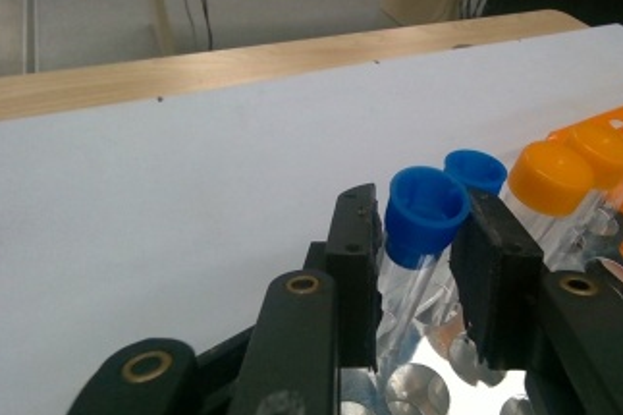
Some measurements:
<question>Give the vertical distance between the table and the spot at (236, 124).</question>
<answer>It's 0 mm up.</answer>
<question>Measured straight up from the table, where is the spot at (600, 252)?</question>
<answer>Its height is 73 mm.</answer>
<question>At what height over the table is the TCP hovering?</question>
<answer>The tips are 114 mm up.</answer>
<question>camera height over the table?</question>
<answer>The camera is at 194 mm.</answer>
